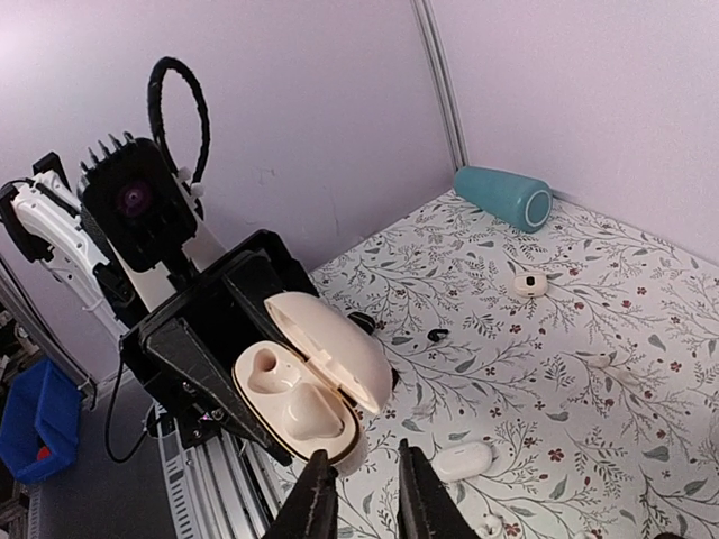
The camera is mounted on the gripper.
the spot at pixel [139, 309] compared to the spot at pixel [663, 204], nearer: The spot at pixel [139, 309].
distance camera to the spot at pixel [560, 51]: 521mm.
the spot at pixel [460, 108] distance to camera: 833mm.
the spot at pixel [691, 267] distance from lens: 455mm.
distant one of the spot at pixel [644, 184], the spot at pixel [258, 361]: The spot at pixel [644, 184].
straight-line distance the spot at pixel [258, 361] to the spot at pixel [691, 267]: 653mm.
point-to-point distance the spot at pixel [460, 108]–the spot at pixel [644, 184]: 465mm.
